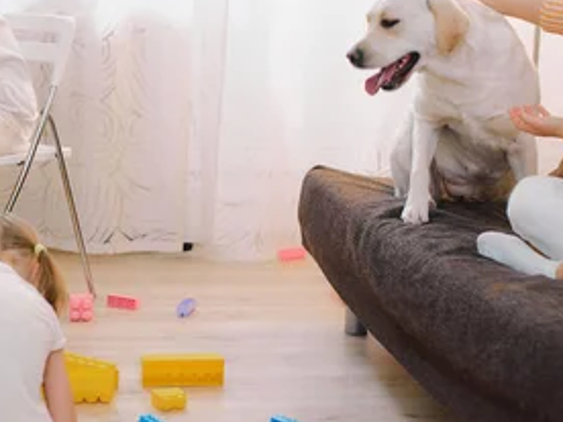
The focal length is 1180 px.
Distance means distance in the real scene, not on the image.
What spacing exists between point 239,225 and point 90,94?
23.8 inches

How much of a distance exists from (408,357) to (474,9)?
79cm

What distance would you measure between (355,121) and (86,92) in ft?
2.76

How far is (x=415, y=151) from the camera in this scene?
2572mm

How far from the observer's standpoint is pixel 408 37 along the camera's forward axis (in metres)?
2.51

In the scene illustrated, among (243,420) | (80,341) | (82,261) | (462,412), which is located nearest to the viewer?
(462,412)

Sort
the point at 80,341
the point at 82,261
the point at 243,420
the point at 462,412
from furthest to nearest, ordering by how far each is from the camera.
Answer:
the point at 82,261 → the point at 80,341 → the point at 243,420 → the point at 462,412

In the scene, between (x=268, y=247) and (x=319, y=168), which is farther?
(x=268, y=247)

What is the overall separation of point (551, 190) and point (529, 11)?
57 centimetres

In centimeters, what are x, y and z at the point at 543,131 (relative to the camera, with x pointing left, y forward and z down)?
(-48, 221, -15)

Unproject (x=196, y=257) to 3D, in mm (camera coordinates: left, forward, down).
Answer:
(264, 3681, 146)

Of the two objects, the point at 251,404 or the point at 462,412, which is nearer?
the point at 462,412

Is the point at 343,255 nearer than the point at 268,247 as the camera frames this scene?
Yes

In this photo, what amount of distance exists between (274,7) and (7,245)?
1861 mm

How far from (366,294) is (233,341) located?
0.53 metres

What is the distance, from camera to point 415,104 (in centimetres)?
264

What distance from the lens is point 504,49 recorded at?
2.57m

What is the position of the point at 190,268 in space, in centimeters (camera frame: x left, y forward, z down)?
(27, 357, 17)

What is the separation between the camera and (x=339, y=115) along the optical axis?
12.1 ft

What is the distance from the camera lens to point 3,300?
1.77m

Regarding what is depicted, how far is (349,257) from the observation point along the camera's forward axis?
2.51 meters

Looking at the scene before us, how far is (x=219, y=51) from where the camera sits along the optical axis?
140 inches

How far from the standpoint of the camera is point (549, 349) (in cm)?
166
